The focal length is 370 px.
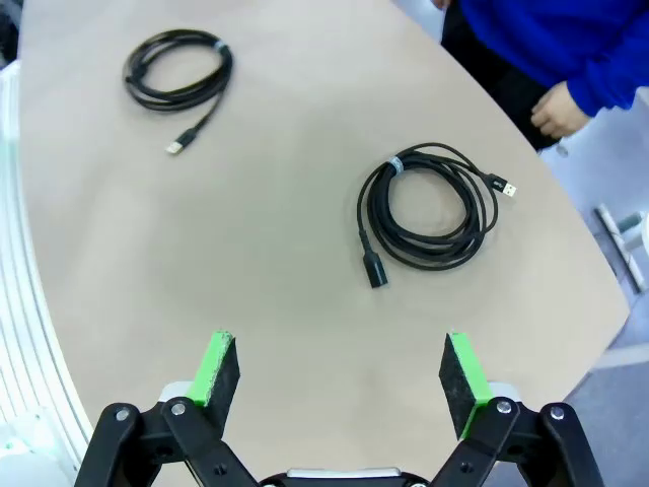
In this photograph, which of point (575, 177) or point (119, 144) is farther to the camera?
point (575, 177)

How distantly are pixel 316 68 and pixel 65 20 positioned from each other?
1.628ft

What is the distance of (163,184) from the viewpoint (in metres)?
0.354

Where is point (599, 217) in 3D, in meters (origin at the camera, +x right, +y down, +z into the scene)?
(1.398, -0.173, 1.489)

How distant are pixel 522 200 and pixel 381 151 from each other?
7.05 inches

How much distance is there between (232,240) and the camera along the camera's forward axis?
0.342 meters

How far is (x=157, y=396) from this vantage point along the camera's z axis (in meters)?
0.289

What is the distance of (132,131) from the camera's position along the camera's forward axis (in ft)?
1.222

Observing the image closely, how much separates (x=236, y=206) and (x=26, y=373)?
1.382ft

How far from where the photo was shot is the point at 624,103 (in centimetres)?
42.8

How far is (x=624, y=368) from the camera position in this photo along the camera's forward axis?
123.3 cm

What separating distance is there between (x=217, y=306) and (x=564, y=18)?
2.224 ft

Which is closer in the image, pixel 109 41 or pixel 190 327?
pixel 190 327

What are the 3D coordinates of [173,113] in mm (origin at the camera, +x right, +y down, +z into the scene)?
(-177, -162, 384)

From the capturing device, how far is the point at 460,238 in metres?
0.344

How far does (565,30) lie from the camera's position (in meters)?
0.448

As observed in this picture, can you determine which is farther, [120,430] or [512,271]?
[512,271]
